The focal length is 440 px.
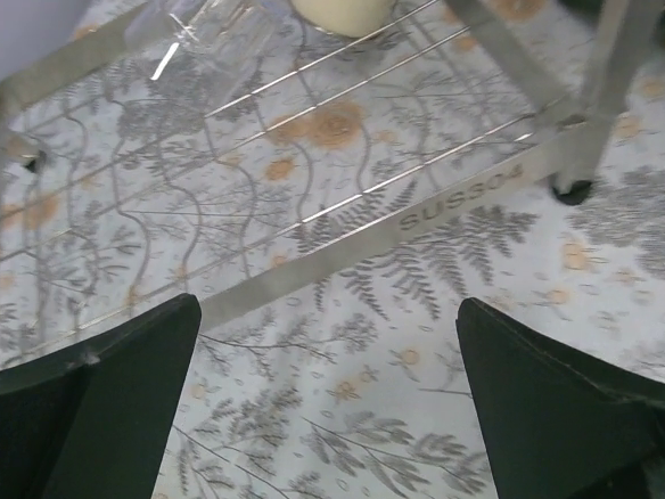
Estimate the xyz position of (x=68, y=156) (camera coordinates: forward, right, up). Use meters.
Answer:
(0.420, -0.251, 0.089)

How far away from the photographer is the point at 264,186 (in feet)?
1.106

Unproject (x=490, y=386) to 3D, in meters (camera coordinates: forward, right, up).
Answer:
(0.119, 0.043, -0.037)

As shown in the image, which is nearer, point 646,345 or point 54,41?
point 646,345

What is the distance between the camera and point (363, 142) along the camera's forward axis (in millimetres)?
328

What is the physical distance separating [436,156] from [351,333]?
135 millimetres

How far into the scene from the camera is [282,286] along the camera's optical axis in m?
0.227

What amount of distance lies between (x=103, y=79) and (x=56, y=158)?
0.101 meters

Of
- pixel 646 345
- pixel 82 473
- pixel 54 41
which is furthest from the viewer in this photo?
pixel 54 41

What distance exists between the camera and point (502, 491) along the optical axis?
0.110 m

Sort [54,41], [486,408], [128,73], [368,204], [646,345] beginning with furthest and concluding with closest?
1. [54,41]
2. [128,73]
3. [368,204]
4. [646,345]
5. [486,408]

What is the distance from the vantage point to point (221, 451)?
259mm

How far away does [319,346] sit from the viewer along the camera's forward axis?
270 mm

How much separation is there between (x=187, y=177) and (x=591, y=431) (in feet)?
1.136

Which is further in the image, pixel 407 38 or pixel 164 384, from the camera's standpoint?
pixel 407 38

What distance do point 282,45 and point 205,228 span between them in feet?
0.623

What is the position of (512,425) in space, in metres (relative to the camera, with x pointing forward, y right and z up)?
(0.103, 0.043, -0.042)

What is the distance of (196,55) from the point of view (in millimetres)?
286

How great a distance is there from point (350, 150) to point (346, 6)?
9.6cm

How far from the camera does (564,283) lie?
246 mm

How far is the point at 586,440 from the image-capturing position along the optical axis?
72mm

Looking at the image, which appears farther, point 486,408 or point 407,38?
point 407,38

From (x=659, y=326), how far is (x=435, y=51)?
24.7cm
